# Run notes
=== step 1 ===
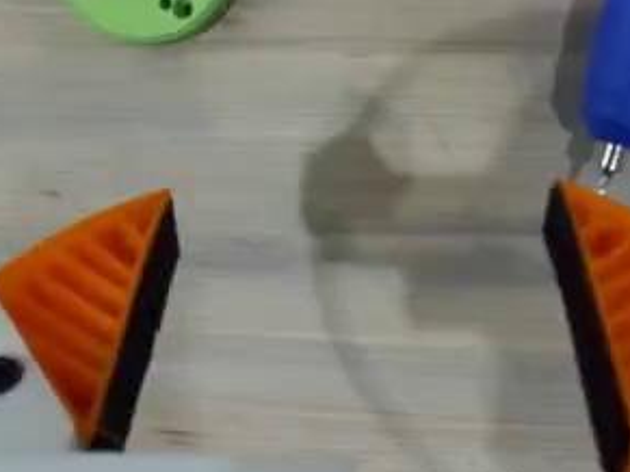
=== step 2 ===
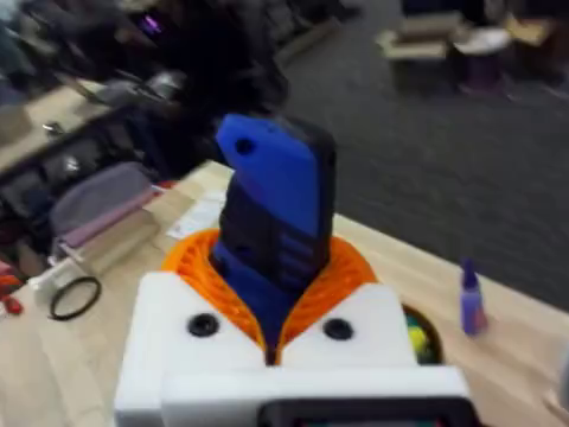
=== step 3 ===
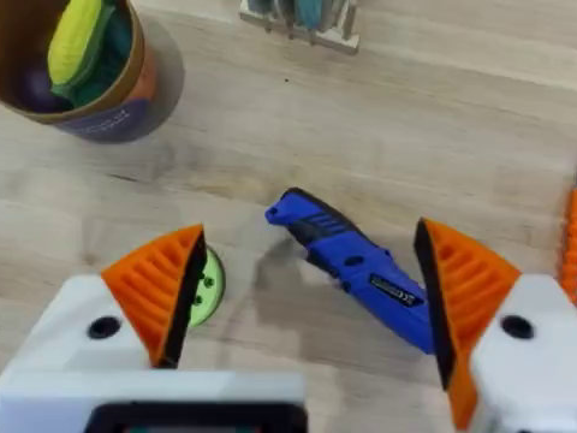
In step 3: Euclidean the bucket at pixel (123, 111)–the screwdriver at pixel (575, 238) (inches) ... 17.2
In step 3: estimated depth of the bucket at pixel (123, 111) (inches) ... 15.4
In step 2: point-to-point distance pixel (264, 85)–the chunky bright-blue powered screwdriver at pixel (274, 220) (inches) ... 88.8
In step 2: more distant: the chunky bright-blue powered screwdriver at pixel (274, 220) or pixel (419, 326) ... pixel (419, 326)
